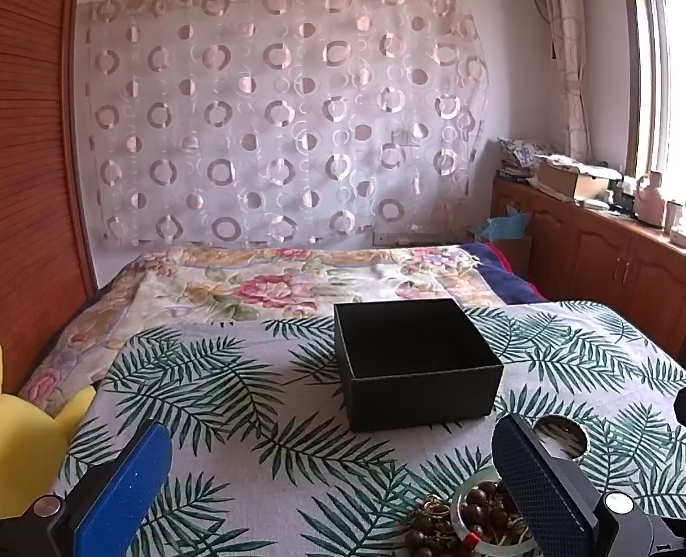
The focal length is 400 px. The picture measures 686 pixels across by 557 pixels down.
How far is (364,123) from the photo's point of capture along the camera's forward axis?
6.781 feet

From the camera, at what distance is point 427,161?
85.77 inches

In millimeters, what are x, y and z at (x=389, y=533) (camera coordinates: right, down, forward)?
(31, 164, 220)

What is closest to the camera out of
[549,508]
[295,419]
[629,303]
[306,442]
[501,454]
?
[549,508]

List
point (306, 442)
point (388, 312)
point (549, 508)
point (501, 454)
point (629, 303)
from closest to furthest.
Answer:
point (549, 508)
point (501, 454)
point (306, 442)
point (388, 312)
point (629, 303)

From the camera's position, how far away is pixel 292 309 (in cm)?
112.2

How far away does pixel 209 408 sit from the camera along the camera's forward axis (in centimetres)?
33.1

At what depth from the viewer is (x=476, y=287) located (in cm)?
130.3

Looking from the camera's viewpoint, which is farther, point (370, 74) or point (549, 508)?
point (370, 74)

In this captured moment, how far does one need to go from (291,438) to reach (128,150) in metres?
2.129

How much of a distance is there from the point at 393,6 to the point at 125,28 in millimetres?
1469

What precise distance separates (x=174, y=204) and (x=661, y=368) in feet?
7.247

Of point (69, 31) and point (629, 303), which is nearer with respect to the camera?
point (69, 31)

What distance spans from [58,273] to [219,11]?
159.6 cm

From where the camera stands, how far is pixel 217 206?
2104 millimetres

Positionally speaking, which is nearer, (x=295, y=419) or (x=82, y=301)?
(x=295, y=419)

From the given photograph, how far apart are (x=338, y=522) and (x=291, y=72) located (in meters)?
2.112

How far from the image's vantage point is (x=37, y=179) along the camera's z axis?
0.866 meters

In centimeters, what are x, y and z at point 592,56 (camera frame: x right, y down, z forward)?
(141.6, -129.6, 168.4)

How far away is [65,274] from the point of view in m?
1.043

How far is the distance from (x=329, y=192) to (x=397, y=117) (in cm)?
57.0

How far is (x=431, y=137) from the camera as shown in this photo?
2.128 meters

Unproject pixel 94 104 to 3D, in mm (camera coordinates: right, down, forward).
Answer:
(-1357, -993, 1744)
